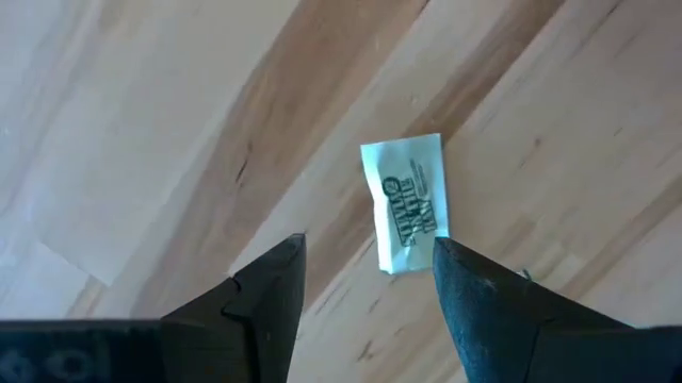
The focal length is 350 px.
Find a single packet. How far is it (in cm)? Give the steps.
Location: (406, 202)
Edge pixels: (400, 138), (419, 270)
Apparent size = sqrt((419 - 400)^2 + (270 - 138)^2) = 133 px
Physical size ≈ 6.3 cm
Depth = focal length * physical size / apparent size = 350 * 6.3 / 133 = 16.6 cm
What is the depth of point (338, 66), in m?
0.151
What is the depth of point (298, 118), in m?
0.156
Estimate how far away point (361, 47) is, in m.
0.148
